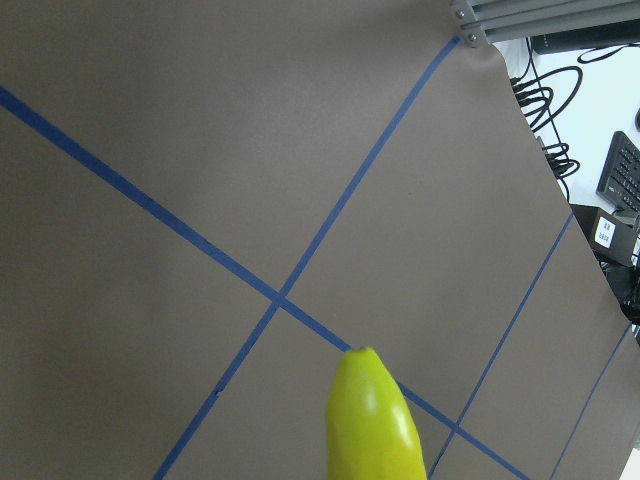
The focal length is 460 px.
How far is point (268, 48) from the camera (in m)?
0.399
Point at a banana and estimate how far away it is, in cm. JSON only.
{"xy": [372, 434], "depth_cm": 16.7}
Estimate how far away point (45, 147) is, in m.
0.317
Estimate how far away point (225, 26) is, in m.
0.374
